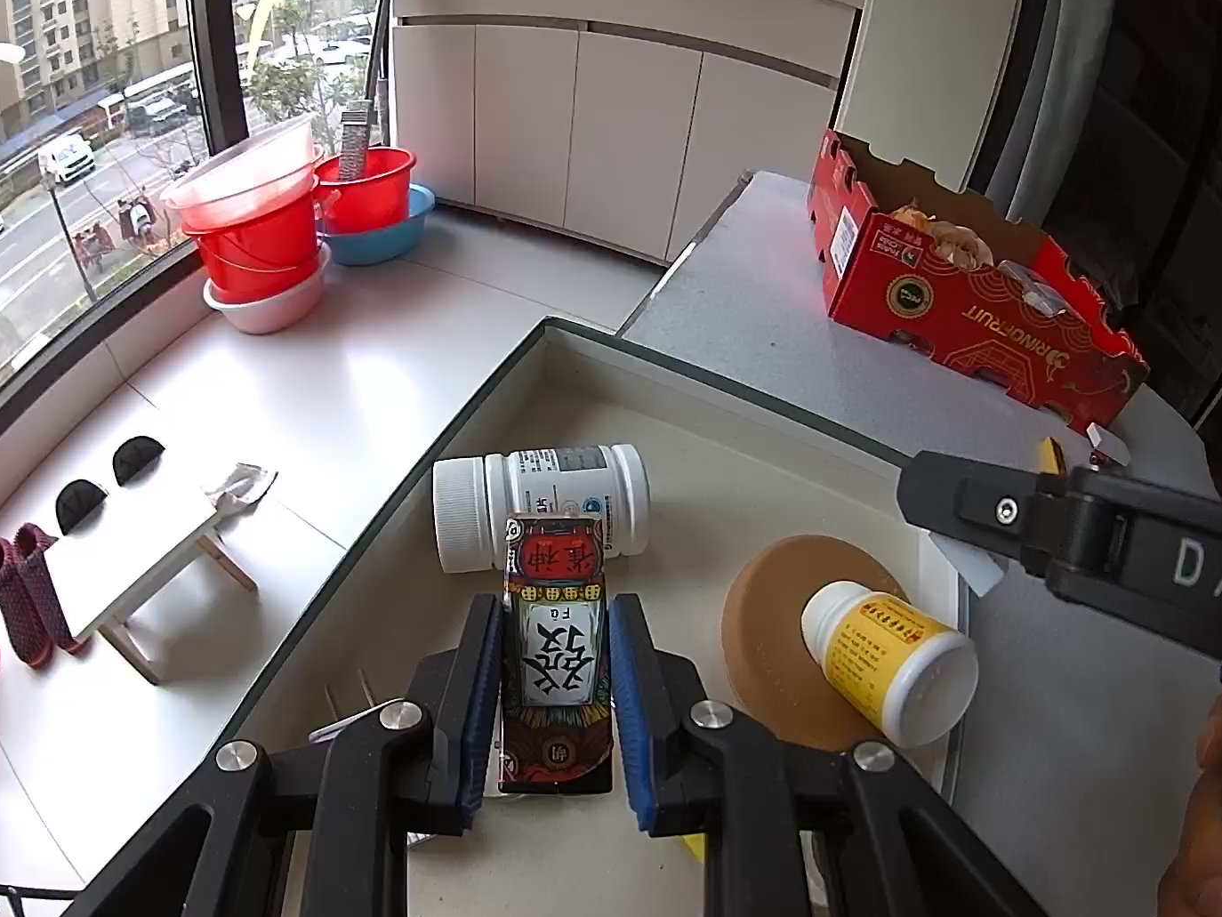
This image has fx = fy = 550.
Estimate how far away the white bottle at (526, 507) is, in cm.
17.3
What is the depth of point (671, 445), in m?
0.236
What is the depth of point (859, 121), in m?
0.692
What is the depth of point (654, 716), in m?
0.077
